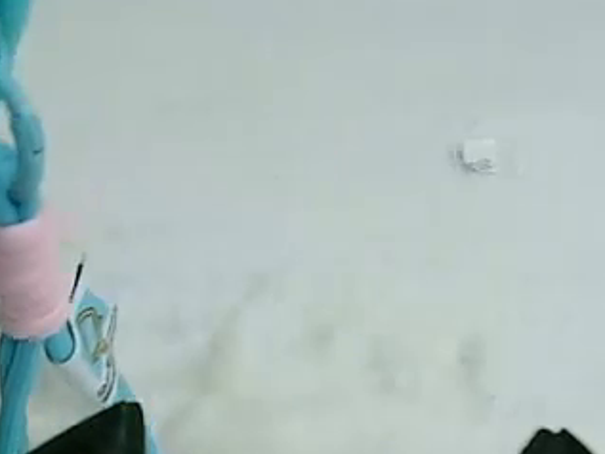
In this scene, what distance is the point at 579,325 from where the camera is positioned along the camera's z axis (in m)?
0.286

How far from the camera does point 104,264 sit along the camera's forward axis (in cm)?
28.5

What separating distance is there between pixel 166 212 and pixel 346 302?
0.072m

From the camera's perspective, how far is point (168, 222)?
0.300 m

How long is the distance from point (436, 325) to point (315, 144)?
9.0cm

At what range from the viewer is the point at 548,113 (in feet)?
1.162

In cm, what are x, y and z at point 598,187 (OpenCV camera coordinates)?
(10.5, -1.3, 32.8)

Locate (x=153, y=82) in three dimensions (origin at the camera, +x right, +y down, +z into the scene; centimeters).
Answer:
(-6.0, -5.8, 35.0)

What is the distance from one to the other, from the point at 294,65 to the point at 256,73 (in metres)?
0.016

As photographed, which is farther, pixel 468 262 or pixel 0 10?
pixel 468 262

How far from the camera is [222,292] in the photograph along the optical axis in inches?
11.11

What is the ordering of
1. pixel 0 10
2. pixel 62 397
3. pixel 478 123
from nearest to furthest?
pixel 0 10, pixel 62 397, pixel 478 123

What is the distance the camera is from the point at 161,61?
0.359 m

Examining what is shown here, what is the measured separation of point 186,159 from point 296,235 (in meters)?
0.054

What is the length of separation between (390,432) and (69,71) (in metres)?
0.199

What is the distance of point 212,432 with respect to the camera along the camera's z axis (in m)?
0.247

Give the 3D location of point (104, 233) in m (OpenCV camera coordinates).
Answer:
(-0.069, 0.002, 0.294)

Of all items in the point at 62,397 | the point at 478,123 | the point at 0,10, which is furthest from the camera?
the point at 478,123

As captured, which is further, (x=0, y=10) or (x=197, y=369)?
(x=197, y=369)

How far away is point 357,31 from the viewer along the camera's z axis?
381 mm

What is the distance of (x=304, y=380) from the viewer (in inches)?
10.33

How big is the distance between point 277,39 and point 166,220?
0.112 metres
